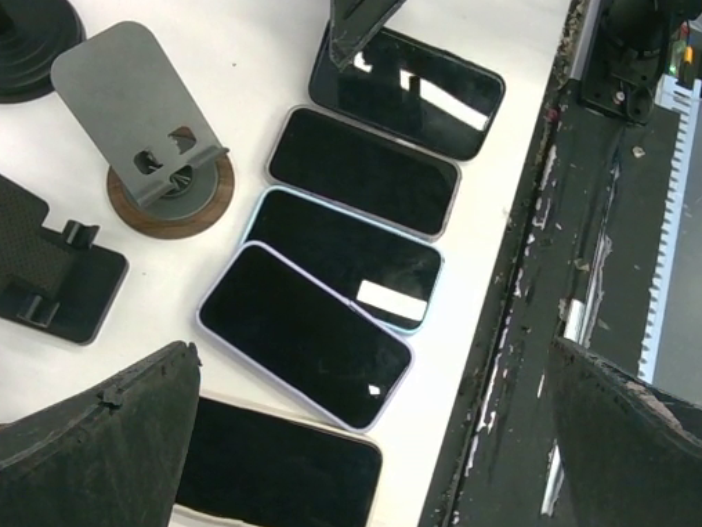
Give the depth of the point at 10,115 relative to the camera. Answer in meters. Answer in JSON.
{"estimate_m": 0.470}
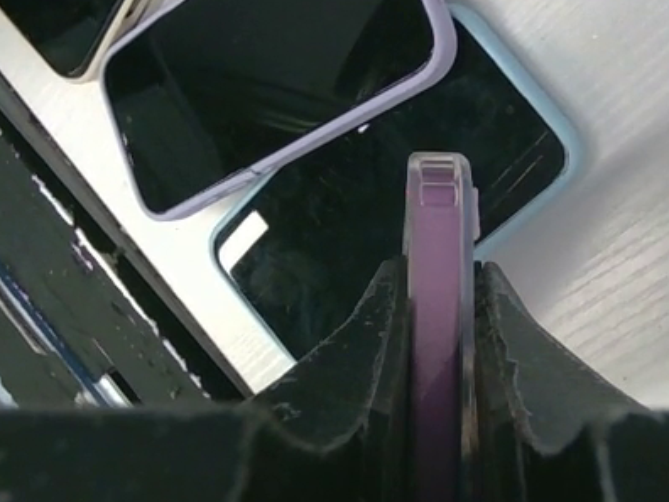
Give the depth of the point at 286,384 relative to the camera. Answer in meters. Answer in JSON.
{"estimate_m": 0.090}
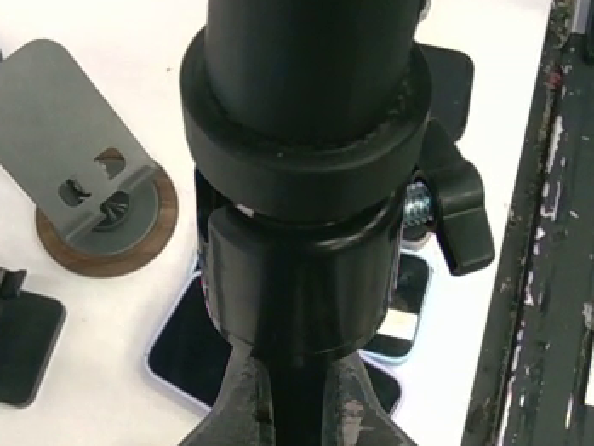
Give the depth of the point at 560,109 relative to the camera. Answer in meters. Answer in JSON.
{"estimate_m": 0.534}
